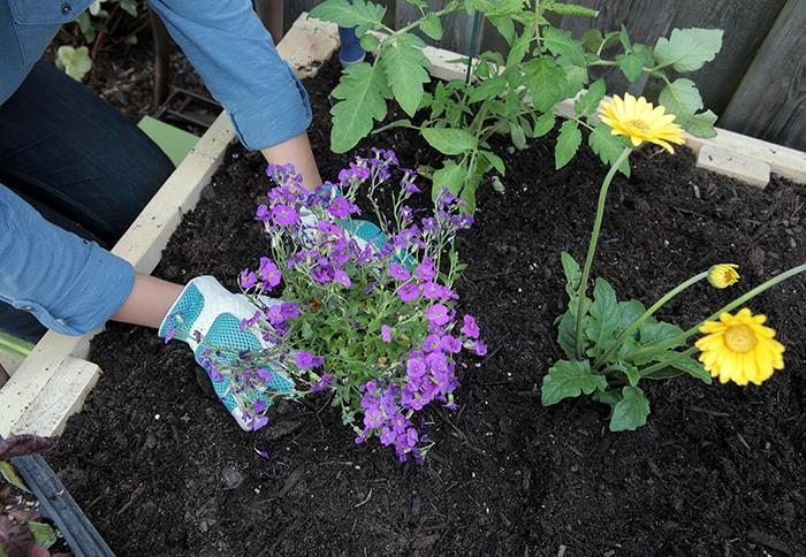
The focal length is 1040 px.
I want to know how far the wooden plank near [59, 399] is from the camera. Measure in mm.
Approximately 1276 millimeters.
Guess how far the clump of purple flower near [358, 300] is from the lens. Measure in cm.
Approximately 119.1 centimeters.
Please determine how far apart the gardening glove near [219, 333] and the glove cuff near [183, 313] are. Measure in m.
Approximately 0.055 meters.
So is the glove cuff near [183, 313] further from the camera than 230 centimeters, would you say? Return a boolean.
False
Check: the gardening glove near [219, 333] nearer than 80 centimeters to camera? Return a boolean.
False
